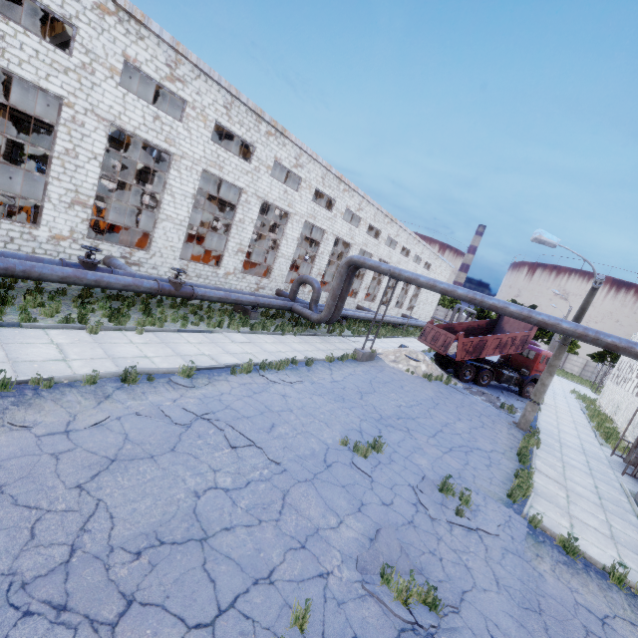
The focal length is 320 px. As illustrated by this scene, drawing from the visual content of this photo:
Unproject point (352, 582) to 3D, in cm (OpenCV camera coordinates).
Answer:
(51, 399, 482)

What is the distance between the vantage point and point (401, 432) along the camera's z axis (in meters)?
10.5

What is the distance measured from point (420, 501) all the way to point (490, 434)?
784 centimetres

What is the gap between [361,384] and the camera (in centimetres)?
1379

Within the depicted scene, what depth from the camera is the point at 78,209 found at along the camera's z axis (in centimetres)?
1391

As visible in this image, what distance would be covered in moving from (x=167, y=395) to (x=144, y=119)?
1345 cm

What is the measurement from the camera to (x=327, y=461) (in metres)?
7.58

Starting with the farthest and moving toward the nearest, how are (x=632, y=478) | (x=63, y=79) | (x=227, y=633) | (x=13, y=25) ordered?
(x=632, y=478), (x=63, y=79), (x=13, y=25), (x=227, y=633)

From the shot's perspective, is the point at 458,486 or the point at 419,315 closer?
the point at 458,486

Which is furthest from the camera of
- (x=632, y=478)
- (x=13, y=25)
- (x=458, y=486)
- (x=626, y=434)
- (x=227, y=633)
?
(x=626, y=434)

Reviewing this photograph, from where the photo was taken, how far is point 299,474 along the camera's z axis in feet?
22.3

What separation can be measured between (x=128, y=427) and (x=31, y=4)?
70.1ft

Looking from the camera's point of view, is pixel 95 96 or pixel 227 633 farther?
pixel 95 96

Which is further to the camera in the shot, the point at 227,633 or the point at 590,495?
the point at 590,495

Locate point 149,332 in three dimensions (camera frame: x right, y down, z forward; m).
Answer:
(-6.04, 0.48, 11.33)

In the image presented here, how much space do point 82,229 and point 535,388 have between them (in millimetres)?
22087

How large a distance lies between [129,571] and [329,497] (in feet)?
11.7

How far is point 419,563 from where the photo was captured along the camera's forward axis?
18.4ft

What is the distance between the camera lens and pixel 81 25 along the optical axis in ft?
39.2

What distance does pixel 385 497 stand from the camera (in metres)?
7.00

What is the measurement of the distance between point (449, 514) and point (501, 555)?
113 centimetres

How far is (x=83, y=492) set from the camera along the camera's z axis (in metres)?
4.73

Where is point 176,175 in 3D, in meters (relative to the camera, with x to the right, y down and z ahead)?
(-7.32, -7.37, 16.44)
